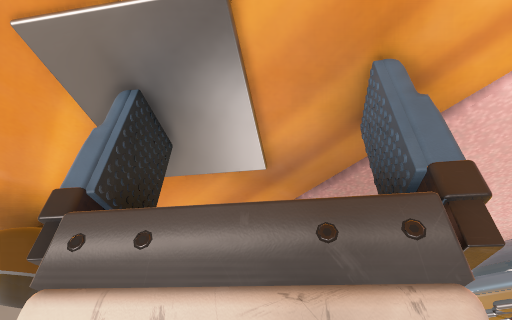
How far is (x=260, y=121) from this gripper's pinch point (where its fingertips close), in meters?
0.011

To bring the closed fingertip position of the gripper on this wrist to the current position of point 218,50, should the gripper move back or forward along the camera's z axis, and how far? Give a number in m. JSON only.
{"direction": "back", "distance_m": 0.023}

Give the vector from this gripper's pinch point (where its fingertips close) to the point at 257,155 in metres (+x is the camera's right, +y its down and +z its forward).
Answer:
(0.001, 0.020, 0.026)

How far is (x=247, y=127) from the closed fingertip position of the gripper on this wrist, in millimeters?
12

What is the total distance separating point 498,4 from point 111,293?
141 millimetres

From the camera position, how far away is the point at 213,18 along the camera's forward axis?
97 millimetres

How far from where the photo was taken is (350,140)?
0.148m

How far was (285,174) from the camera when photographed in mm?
174

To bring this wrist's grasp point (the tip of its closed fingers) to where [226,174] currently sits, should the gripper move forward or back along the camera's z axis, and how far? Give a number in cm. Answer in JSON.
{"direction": "forward", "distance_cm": 4.7}

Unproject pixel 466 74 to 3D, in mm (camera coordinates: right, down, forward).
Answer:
(85, -35, 115)

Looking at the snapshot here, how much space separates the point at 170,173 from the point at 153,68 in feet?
0.243

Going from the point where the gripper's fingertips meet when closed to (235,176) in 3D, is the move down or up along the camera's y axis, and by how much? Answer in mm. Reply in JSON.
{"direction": "down", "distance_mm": 33}

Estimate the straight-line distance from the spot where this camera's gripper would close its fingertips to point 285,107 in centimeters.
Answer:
1.4

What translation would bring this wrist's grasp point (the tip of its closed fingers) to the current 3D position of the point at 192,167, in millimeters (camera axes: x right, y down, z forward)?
(-37, 27, 37)

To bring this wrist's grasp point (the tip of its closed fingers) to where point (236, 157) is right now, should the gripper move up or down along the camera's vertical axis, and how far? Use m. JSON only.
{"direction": "down", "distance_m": 0.021}

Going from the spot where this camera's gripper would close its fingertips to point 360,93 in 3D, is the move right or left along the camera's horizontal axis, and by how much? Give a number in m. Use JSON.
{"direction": "right", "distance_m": 0.045}

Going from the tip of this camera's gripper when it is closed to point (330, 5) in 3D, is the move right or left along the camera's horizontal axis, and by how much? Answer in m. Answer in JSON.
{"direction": "right", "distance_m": 0.025}

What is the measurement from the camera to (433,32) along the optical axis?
0.334 ft

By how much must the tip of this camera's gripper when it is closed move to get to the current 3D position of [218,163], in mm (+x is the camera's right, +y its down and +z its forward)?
(-22, 25, 33)

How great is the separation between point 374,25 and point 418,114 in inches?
1.47
